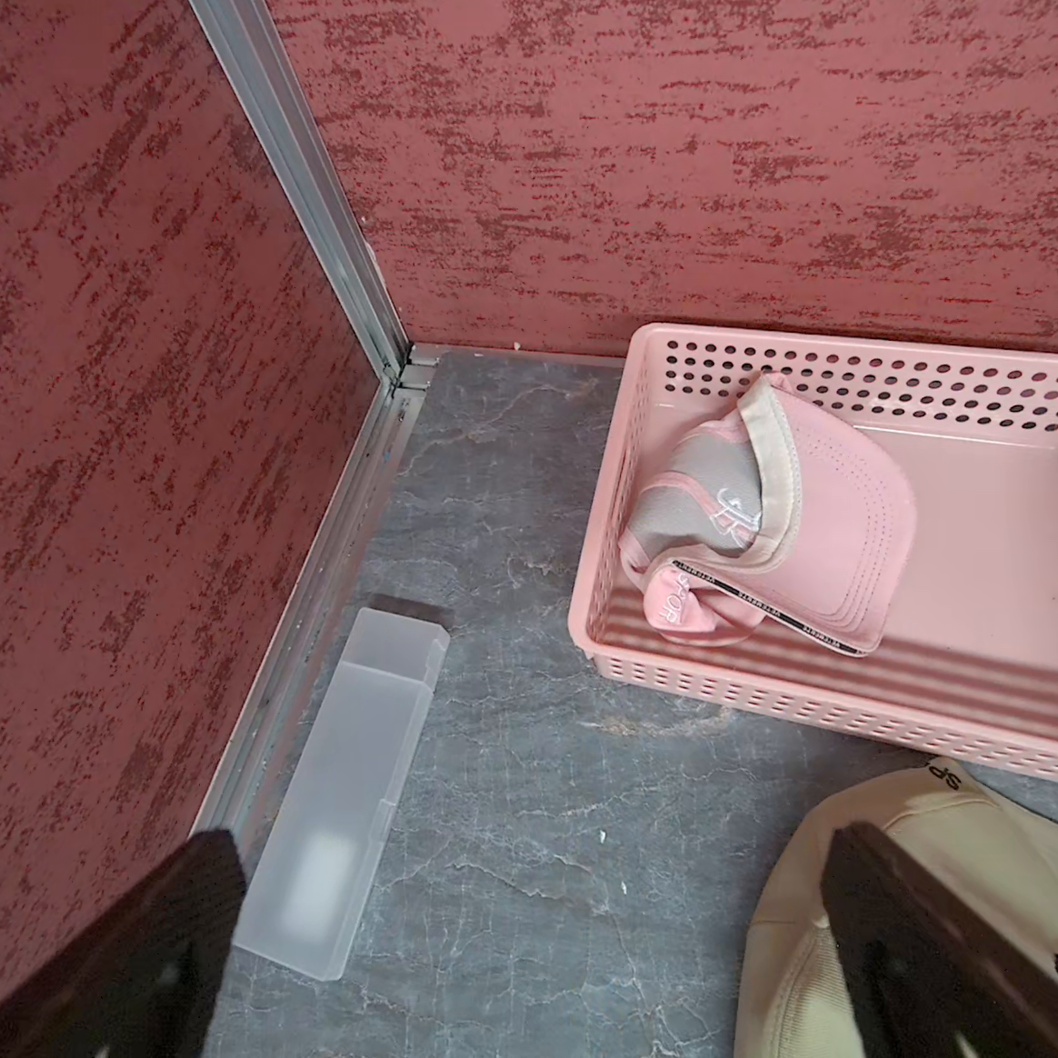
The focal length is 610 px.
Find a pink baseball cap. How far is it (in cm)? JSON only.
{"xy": [814, 574], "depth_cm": 42.4}
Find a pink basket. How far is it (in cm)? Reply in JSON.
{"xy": [1051, 662], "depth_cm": 39.8}
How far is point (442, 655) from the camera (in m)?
0.457
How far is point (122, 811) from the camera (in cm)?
41.4
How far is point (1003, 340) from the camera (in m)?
0.489
